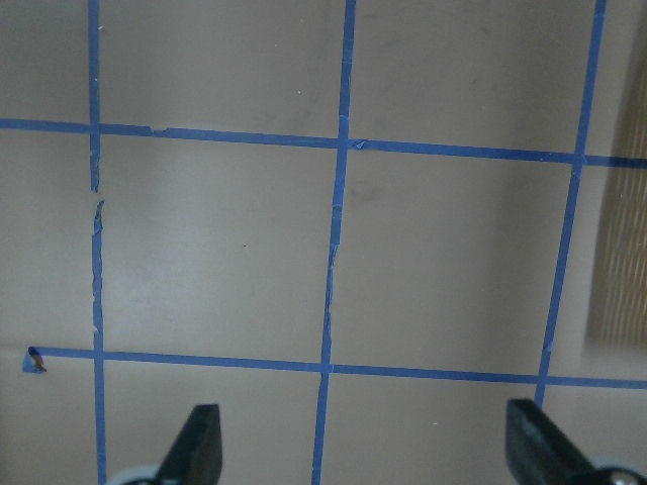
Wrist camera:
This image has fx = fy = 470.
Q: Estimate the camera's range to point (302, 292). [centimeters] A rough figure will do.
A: 50 centimeters
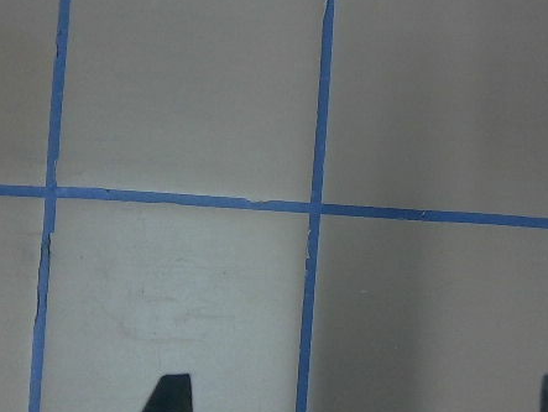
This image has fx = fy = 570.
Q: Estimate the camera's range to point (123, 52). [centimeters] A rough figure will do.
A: 53 centimeters
